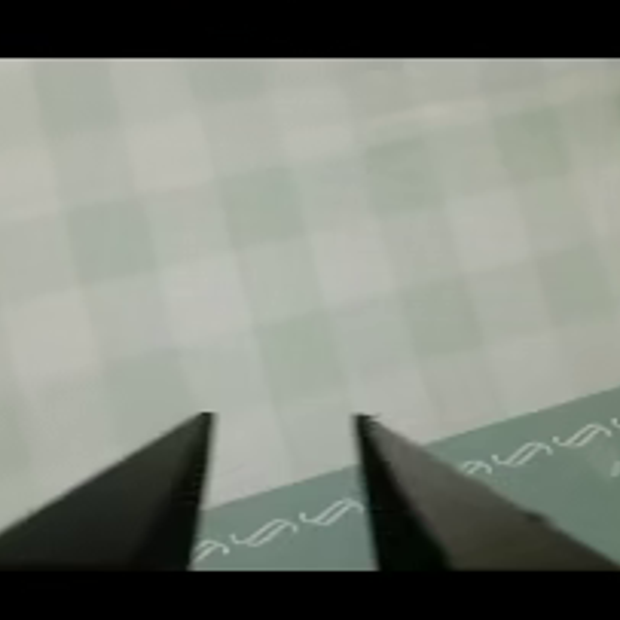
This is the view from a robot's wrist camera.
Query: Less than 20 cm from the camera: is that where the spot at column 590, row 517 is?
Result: no
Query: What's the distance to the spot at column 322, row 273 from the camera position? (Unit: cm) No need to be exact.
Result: around 38 cm
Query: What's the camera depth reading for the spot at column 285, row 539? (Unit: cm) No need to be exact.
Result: around 35 cm
